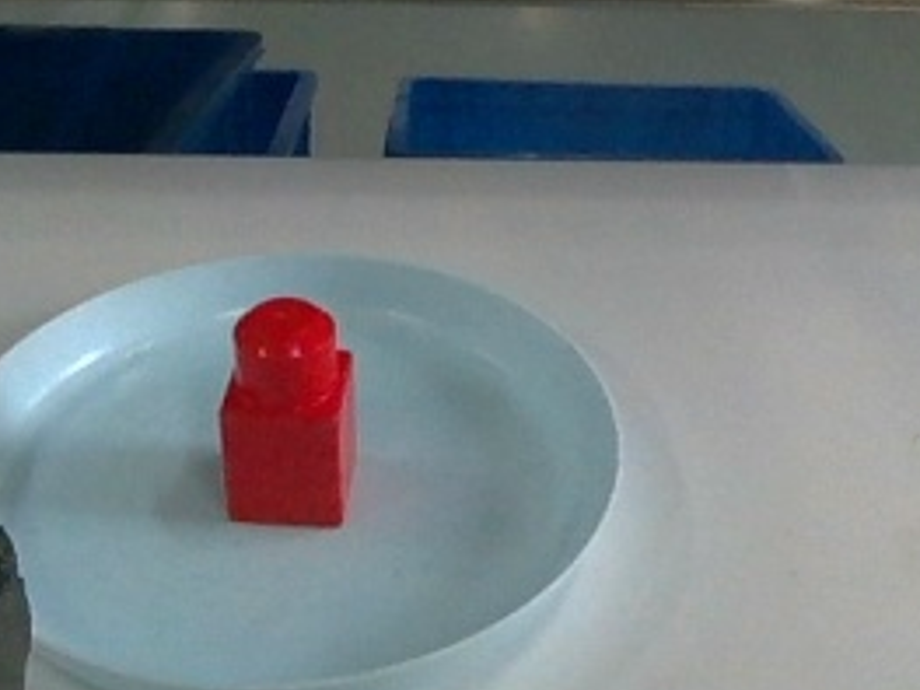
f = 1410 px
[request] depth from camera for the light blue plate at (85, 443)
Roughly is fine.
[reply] approximately 40 cm
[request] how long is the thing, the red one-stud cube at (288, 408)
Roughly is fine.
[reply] approximately 6 cm
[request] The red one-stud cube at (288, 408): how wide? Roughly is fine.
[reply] approximately 3 cm
